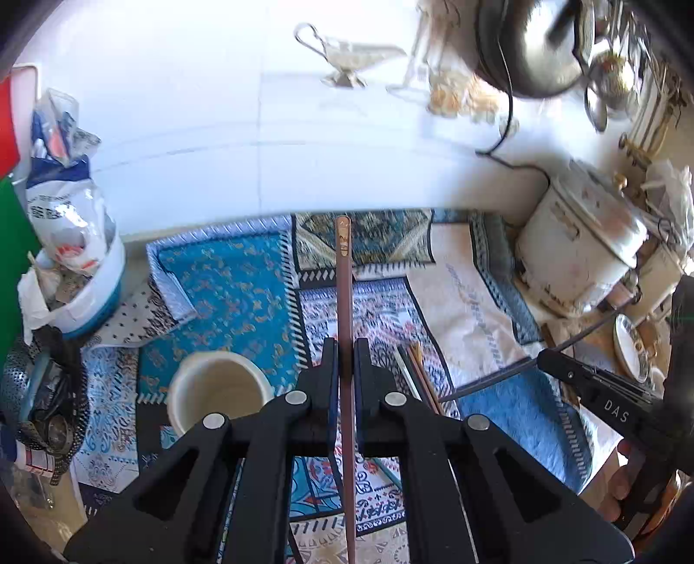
The brown chopstick seen at (x=344, y=304) lies at a distance from the patterned cloth seen at (x=224, y=277) of about 30.0 centimetres.
The patterned cloth seen at (x=224, y=277) appears at a camera distance of 36.5 centimetres.
The brown chopstick seen at (x=344, y=304) has a depth from the camera of 12.6 centimetres.
The distance between the camera and the spot at pixel (x=397, y=373) comes out to 32.0 centimetres.
From where the picture was taken, the spot at pixel (x=162, y=125) is about 22.8 centimetres away.
